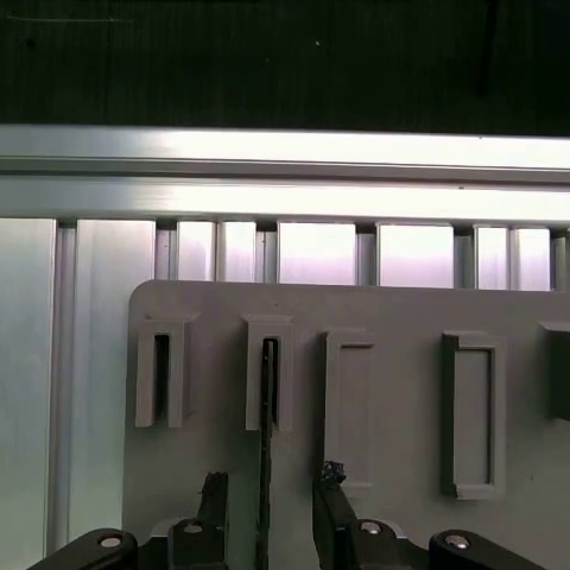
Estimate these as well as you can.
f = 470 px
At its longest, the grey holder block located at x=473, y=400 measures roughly 5.9cm.
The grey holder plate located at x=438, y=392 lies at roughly 17.8cm from the camera.
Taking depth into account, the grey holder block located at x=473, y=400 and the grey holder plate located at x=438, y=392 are 1.2cm apart.
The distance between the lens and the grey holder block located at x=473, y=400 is 16.9cm.
